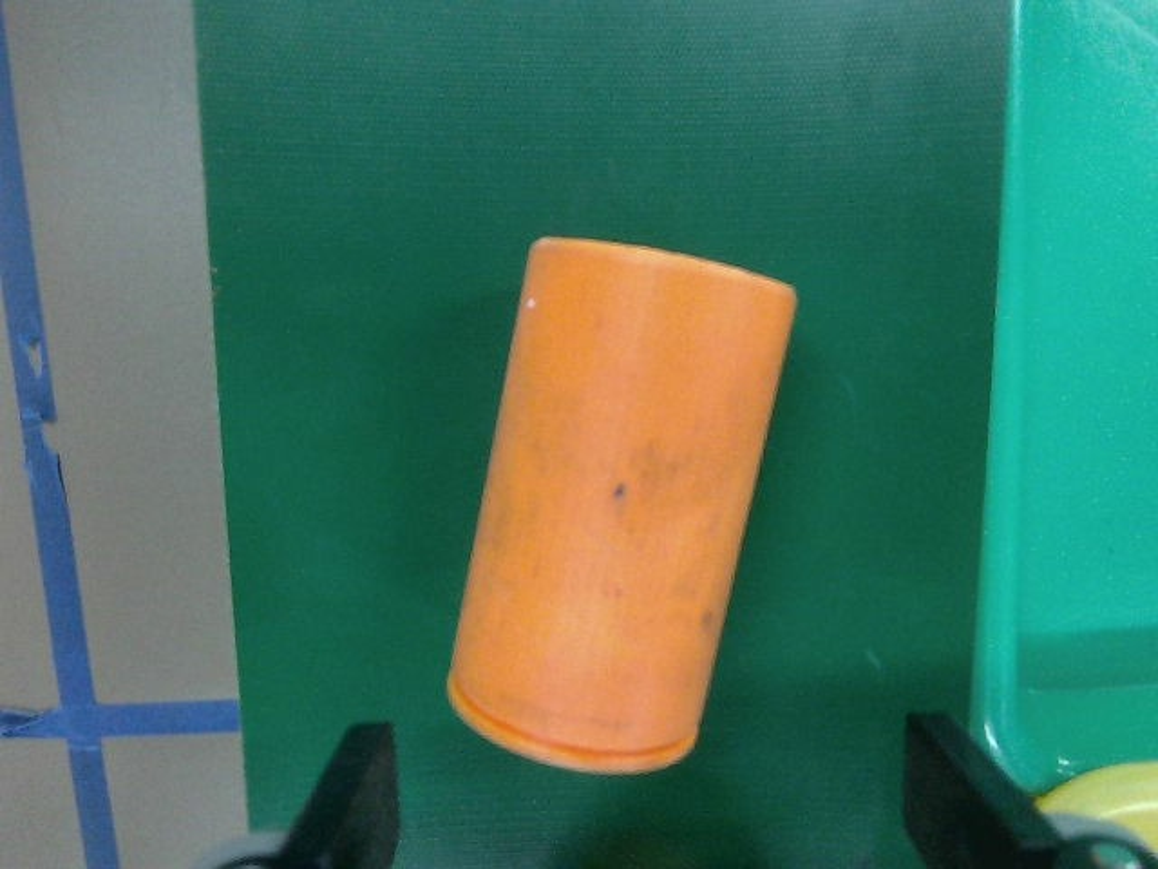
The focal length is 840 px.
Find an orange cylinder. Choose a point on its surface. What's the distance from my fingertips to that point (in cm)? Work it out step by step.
Where the fingertips would meet: pixel (644, 737), depth ≈ 16.0 cm
Orange cylinder: pixel (645, 362), depth ≈ 12.5 cm
Ahead = object depth - fingertip depth = 12.5 - 16.0 = -3.5 cm
Right of the fingertips ≈ -0.2 cm
Down from the fingertips ≈ -6.8 cm
Straight-line distance = sqrt(ahead^2 + right^2 + down^2) = sqrt((-3.5)^2 + (-0.2)^2 + (-6.8)^2) = 7.7 cm
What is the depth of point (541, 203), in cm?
15.8
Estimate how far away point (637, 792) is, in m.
0.174
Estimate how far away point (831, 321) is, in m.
0.161
